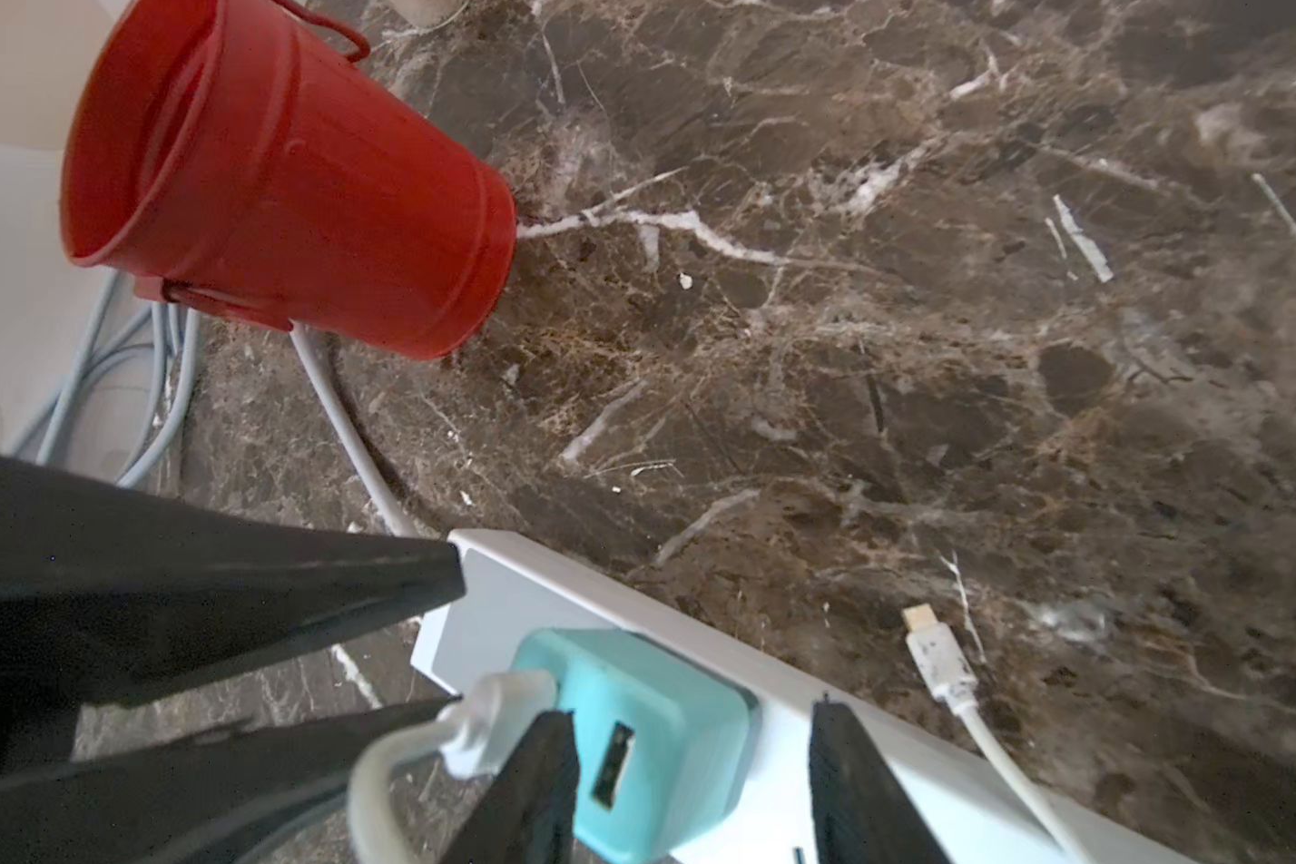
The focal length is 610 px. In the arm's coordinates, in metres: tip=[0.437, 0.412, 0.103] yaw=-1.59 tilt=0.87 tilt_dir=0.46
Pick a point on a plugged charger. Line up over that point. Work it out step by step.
Plugged charger: pixel (672, 756)
Spot straight below the gripper: (844, 675)
Offset right in the image ≈ -0.010 m
Offset up in the image ≈ -0.005 m
Image right, in the arm's axes = (cos(yaw), sin(yaw)) = (cos(-1.59), sin(-1.59)) = (-0.019, -1.000)
Image up, in the arm's axes = (-sin(yaw), cos(yaw)) = (1.000, -0.019)
Move = offset right × image right + offset up × image up = -0.010 × (-0.019, -1.000) + (-0.005) × (1.000, -0.019) = (-0.005, 0.010) m
Target = tip + move = (0.437, 0.412) + (-0.005, 0.010) = (0.432, 0.422) m
Distance to move = √((-0.005)² + 0.010²) = 0.011 m
Already lined up (within 0.02 m)? 0.011 < 0.02, so yes
